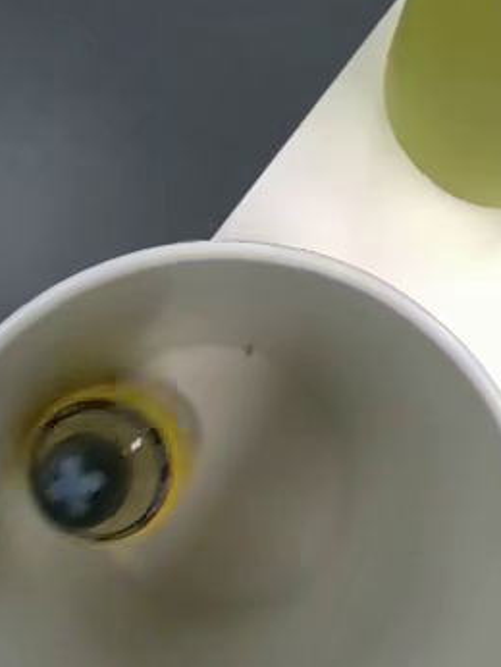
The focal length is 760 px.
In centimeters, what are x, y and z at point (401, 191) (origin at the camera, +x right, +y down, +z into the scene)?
(9.7, -9.1, 48.0)

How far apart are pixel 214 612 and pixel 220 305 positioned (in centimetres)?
20.1

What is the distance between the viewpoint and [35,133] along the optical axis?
3.409ft

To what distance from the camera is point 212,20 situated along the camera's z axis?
3.437 feet

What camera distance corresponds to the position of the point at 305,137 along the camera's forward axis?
1.566 ft

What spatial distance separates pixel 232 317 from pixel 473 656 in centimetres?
17.9

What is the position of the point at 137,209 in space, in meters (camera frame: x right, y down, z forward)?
(-0.150, -0.166, 1.007)

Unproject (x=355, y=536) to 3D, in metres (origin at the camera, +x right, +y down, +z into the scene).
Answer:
(0.058, 0.112, 0.420)

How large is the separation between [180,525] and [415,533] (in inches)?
6.56

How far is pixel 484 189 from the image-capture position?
1.438 feet

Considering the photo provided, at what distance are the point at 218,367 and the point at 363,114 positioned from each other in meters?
0.186

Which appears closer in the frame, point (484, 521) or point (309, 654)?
point (484, 521)

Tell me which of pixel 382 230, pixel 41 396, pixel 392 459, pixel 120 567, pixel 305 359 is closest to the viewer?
pixel 41 396

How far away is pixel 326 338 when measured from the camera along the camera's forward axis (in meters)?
0.338

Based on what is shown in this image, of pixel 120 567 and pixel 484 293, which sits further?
pixel 484 293

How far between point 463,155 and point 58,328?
24.9 cm

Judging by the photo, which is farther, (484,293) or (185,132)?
(185,132)

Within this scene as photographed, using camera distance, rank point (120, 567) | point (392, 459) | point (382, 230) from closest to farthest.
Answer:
point (392, 459) < point (120, 567) < point (382, 230)

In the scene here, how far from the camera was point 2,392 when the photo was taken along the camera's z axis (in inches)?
10.34

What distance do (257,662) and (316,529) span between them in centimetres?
9.5

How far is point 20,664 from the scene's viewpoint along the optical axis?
29.1 centimetres

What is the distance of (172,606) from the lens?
43.7 cm

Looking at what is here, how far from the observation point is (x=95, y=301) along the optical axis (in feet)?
0.833
